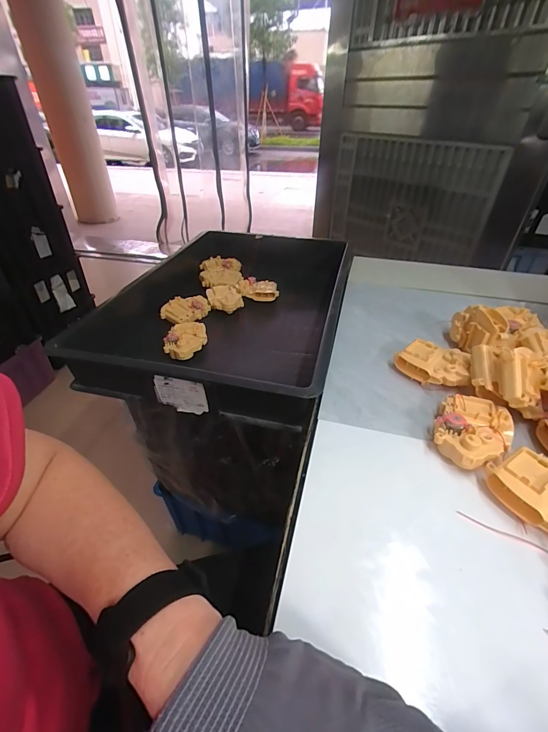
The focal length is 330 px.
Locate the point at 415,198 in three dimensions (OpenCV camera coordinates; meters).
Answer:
(0.664, -0.785, 1.567)

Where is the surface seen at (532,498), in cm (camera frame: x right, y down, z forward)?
(23.6, 12.1, 30.5)

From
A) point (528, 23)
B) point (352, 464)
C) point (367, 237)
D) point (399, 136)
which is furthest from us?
point (367, 237)

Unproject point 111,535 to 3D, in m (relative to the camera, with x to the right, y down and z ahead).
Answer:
(-0.109, 0.114, 0.225)

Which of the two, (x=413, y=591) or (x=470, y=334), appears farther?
(x=470, y=334)

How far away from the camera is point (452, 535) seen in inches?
12.03

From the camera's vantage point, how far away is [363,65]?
1521 millimetres

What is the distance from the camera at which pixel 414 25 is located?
4.413 ft

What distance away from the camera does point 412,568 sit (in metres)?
0.287

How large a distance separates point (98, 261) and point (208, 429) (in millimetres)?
2448

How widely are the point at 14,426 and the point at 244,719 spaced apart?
22.5 cm

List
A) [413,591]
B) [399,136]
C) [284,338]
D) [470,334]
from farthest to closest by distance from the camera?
[399,136]
[284,338]
[470,334]
[413,591]

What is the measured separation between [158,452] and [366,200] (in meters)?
1.684

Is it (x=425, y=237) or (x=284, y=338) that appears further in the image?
(x=425, y=237)

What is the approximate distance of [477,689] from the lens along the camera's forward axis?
0.228 metres

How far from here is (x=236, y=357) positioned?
0.622 m

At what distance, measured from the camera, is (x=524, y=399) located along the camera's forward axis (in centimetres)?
36.8

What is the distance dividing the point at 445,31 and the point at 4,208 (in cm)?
178.4

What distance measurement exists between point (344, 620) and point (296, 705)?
118 millimetres

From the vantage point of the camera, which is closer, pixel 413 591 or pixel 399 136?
pixel 413 591

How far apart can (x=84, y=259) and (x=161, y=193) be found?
0.829 m

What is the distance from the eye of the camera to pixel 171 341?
0.588 m

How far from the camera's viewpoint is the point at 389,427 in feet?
1.319
